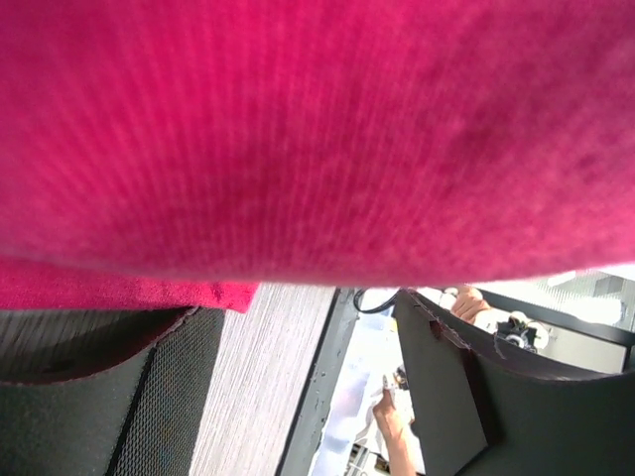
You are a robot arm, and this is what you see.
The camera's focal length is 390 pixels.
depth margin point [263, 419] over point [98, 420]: 179 millimetres
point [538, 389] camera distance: 57 millimetres
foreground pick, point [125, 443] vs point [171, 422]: Point [125, 443]
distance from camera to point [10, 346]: 76 millimetres
